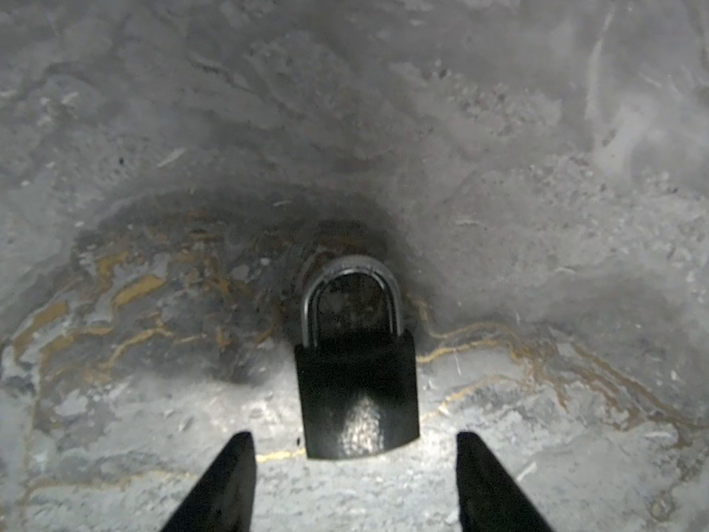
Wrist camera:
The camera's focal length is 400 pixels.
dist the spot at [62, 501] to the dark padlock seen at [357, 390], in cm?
8.9 cm

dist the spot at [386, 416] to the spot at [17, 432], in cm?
9.9 cm

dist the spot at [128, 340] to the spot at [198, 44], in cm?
7.3 cm

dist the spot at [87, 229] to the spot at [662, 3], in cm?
15.9 cm

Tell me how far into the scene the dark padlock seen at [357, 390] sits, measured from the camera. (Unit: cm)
10.6 cm

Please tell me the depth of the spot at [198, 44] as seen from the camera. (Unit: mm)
91 mm

